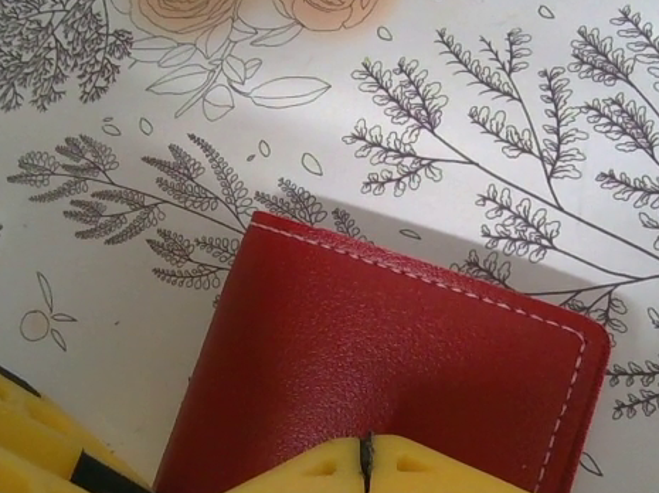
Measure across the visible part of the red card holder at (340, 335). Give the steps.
Actual size ≈ 7.5 cm
Edges: (200, 357), (575, 470)
Apparent size = √((575 − 200)² + (470 − 357)²) = 392 px
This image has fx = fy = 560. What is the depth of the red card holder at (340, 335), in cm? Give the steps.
Depth = focal length × actual size / apparent size = 560 × 7.5 / 392 = 10.7 cm
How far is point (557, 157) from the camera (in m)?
0.120
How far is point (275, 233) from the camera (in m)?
0.114
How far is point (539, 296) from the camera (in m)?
0.115
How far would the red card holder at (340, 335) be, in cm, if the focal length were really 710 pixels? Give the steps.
Depth = focal length × actual size / apparent size = 710 × 7.5 / 392 = 13.6 cm
